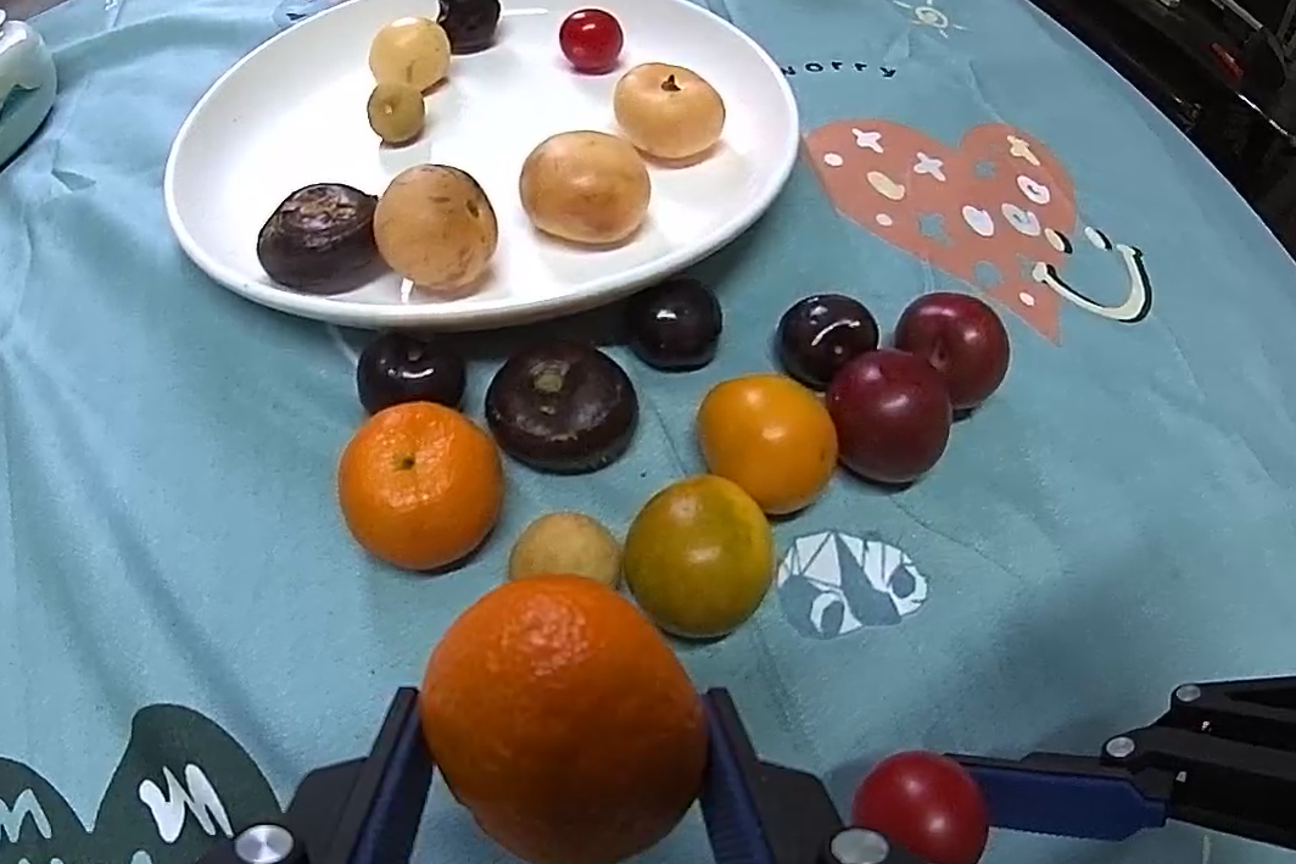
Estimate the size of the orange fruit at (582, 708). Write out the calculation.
Actual span ≈ 3.8 cm
Edges: (465, 807), (663, 640)
Span in pixels = √((663 - 465)² + (807 - 640)²) = 259 px
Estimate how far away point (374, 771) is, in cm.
9.2
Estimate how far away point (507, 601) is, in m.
0.108
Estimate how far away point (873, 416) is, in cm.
19.7
